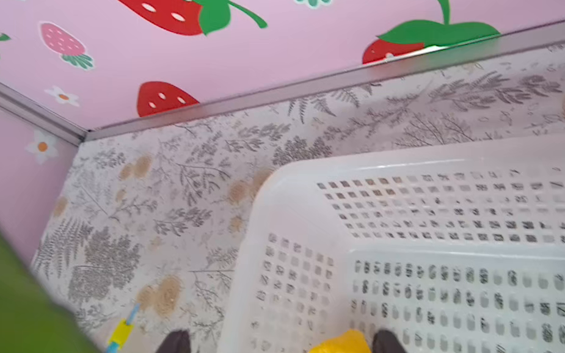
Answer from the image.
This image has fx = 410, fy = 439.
* **farther from camera (the point at 5,18 vs the point at 426,27):** the point at 5,18
* **d(the point at 456,10, the point at 290,127):** 8.7 inches
* **the point at 473,261 compared to the point at 110,181, nearer:** the point at 473,261
* **the point at 290,127 distance from viewpoint:** 19.9 inches
